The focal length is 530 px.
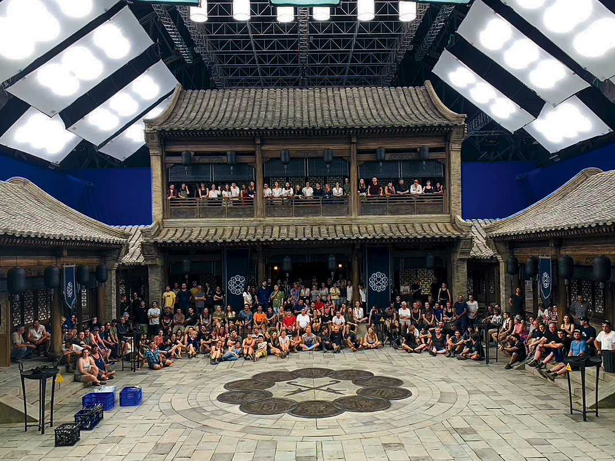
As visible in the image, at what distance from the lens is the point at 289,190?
20641 mm

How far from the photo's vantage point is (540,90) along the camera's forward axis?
23488 mm

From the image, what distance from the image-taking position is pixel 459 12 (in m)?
24.3

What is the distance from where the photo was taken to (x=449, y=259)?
20077 mm

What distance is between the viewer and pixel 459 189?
66.9 ft

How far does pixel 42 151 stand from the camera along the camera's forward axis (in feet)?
87.6

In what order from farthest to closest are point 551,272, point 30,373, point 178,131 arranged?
point 178,131 > point 551,272 > point 30,373

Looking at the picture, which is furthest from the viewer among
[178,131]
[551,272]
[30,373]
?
[178,131]

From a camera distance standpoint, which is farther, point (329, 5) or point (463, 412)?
point (329, 5)

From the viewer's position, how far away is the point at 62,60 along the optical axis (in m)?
21.8

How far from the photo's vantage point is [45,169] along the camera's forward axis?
2836 centimetres

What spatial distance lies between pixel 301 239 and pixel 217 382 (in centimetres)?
696

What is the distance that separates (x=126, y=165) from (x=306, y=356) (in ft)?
76.0

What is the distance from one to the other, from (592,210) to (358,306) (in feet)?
25.9

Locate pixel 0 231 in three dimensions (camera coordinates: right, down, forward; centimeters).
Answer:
(-616, 1, 1076)

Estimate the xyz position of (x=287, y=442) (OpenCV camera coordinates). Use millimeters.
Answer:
(-332, 3630, 9054)

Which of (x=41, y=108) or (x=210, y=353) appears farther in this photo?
(x=41, y=108)

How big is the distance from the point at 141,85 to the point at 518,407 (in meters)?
22.9

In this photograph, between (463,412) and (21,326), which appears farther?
(21,326)

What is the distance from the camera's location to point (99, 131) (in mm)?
27385

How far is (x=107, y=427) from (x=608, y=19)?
19570 millimetres

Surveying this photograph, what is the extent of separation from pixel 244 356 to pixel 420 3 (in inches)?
587

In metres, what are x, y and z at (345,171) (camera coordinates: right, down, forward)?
(1.57, -2.41, 21.52)
